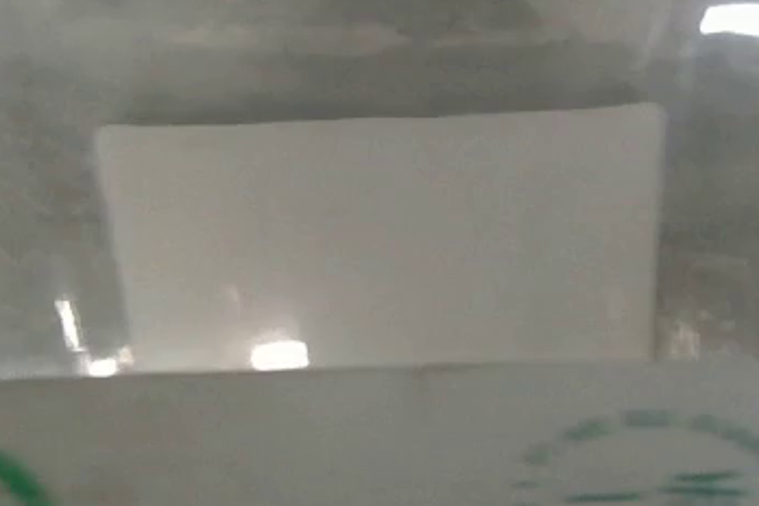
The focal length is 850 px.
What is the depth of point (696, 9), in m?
0.086
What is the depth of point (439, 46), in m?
0.089
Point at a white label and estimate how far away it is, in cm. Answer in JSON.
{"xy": [448, 238], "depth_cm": 9.5}
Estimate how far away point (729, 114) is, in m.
0.089
